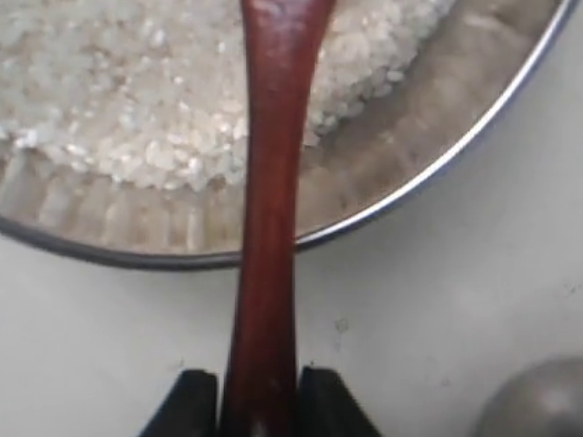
(1) camera to the reddish-brown wooden spoon at (269, 197) distance pls
Use centimeters.
Solution: 10.0 cm
(2) At what distance from the camera does the wide steel bowl at (413, 131) appear, in centimeters?
Solution: 14.2 cm
(3) Distance, the wide steel bowl at (413, 131) to the spot at pixel (406, 323), in centimeters?
Solution: 9.6 cm
(4) So how far away from us is the spot at pixel (334, 18) in this picture, in centimeters?
Solution: 13.9 cm
(5) How far is it from the spot at pixel (350, 169) over to the reddish-brown wooden spoon at (269, 197), in centimeters?
Solution: 4.9 cm
(6) Depth to the spot at pixel (55, 184), please. Use centimeters.
Solution: 14.3 cm
(7) distance from camera to the spot at pixel (81, 422), in centimeters?
Solution: 21.1 cm
